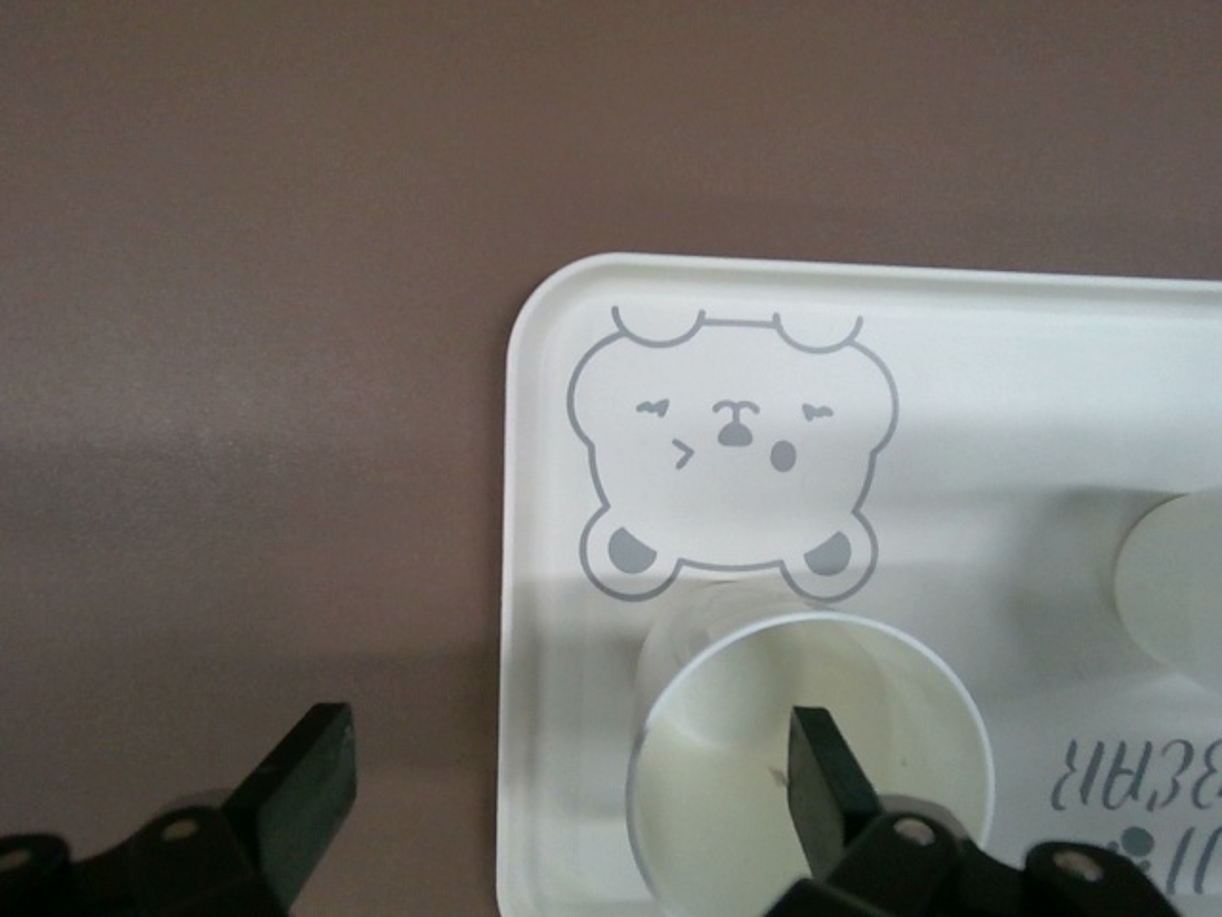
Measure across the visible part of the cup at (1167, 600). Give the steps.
Physical size ≈ 5.1 cm
Endpoints: (1167, 501), (1167, 663)
Apparent size = 663 - 501 = 162 px
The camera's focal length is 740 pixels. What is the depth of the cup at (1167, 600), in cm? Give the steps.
Distance = focal length × physical size / apparent size = 740 × 5.1 / 162 = 23.3 cm
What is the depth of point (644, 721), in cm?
16.9
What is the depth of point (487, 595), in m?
0.230
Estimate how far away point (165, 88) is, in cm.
21.9
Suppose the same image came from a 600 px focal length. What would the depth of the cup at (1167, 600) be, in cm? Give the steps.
Distance = focal length × physical size / apparent size = 600 × 5.1 / 162 = 18.9 cm
